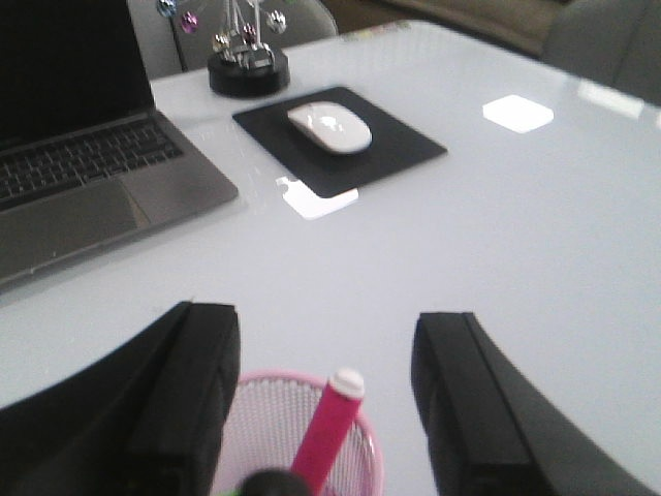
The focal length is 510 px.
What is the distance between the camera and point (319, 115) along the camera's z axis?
55.7 centimetres

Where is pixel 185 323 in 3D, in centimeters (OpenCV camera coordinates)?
(-3.0, 2.0, 10.5)

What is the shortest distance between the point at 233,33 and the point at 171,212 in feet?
1.01

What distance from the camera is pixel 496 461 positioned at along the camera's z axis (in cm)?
7.3

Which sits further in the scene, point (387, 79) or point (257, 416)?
point (387, 79)

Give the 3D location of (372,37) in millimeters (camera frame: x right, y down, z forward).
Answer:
(66, -302, 821)

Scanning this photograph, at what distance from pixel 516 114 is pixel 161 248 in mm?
439

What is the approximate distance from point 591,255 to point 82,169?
1.540 ft

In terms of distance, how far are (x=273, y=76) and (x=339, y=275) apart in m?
0.34

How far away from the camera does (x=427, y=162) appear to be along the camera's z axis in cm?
53.0

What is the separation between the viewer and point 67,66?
529 millimetres

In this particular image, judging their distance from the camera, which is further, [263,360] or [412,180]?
[412,180]

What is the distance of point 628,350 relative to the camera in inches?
13.86

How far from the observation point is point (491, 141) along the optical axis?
22.30 inches

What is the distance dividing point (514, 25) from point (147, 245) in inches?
42.33

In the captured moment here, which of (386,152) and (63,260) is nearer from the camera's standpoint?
(63,260)

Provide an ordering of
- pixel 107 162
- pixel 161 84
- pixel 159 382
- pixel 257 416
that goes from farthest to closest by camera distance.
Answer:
pixel 161 84
pixel 107 162
pixel 257 416
pixel 159 382

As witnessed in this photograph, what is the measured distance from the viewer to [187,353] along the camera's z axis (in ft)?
0.31

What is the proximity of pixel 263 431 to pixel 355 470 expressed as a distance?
5.0cm

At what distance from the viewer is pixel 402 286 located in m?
0.40

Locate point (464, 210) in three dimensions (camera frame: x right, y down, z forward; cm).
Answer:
(12.3, -1.4, 47.0)

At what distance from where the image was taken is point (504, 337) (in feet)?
1.18

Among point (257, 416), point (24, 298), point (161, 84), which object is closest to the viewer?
point (257, 416)
